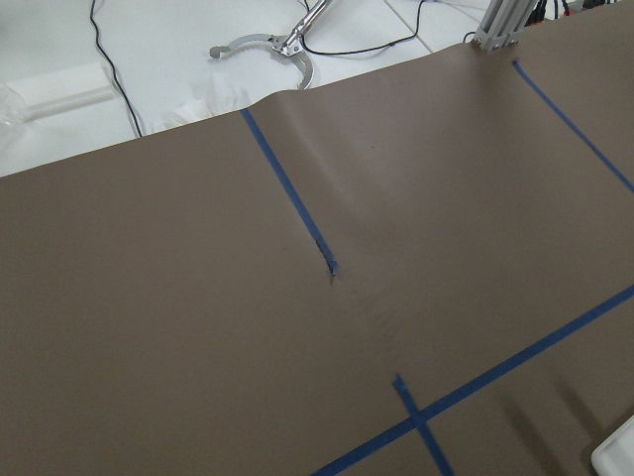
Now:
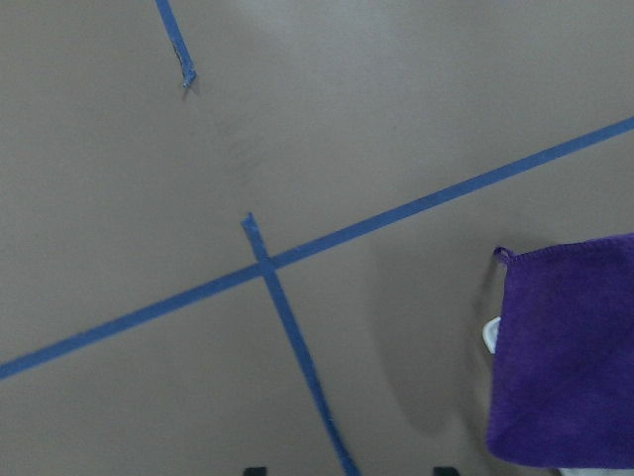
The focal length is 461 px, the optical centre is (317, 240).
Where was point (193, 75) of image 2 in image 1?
[335, 265]
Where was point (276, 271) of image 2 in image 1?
[427, 422]
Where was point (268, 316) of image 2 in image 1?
[429, 463]
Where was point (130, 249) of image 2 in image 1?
[309, 411]
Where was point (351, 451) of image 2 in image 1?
out of view
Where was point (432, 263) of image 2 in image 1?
[542, 407]
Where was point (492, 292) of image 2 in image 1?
[591, 428]
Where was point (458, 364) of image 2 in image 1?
out of view
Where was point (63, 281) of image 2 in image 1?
[258, 443]
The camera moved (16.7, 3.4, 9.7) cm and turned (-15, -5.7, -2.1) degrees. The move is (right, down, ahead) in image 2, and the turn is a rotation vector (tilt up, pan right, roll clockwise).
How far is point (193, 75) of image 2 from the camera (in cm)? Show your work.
Same point in image 1: (335, 265)
Lens distortion: small
Corrected for the turn = (335, 265) rotated by (15, 5.7, 2.1) degrees = (384, 144)
Parallax in x = 384 - 193 = 191 px
Pixels from centre = 384 - 317 = 67 px
Depth = (focal length × move right - pixels from centre × move ahead) / parallax = (461 × 16.7 - 67 × 9.7) / 191 = (7698.7 - 649.9) / 191 = 7048.8 / 191 = 36.9 cm
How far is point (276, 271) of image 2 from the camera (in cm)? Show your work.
Same point in image 1: (427, 422)
Lens distortion: small
Corrected for the turn = (427, 422) rotated by (15, 5.7, 2.1) degrees = (464, 300)
Parallax in x = 464 - 276 = 188 px
Pixels from centre = 464 - 317 = 147 px
Depth = (focal length × move right - pixels from centre × move ahead) / parallax = (461 × 16.7 - 147 × 9.7) / 188 = (7698.7 - 1425.9) / 188 = 6272.8 / 188 = 33.4 cm
